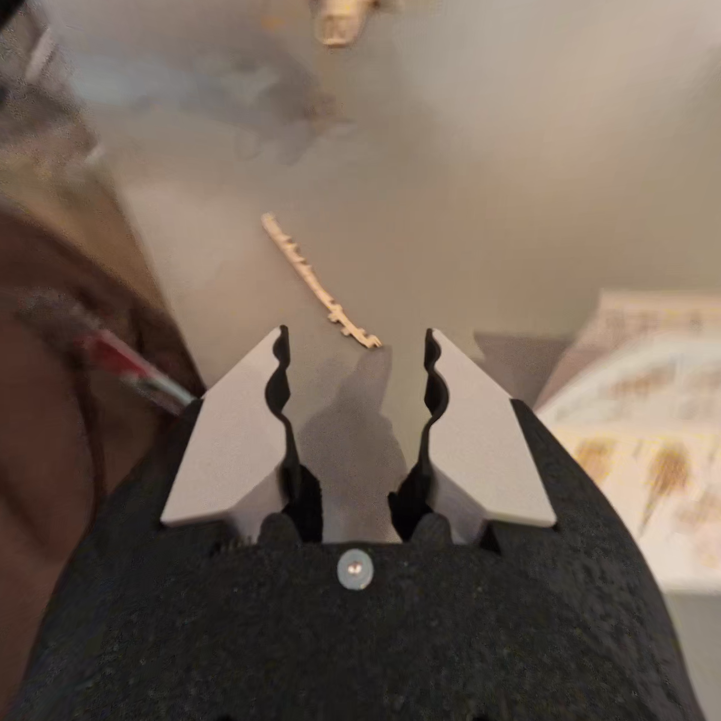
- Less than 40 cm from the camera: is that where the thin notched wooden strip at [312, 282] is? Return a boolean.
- True
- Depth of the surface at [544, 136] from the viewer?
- About 21.3 cm.
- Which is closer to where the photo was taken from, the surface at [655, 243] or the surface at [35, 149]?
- The surface at [655, 243].
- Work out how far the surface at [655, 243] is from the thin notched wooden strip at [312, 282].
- About 22.9 cm.
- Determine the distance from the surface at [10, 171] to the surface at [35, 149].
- About 2.4 cm.
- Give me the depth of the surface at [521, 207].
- About 20.5 cm.
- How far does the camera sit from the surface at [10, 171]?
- About 22.9 cm.
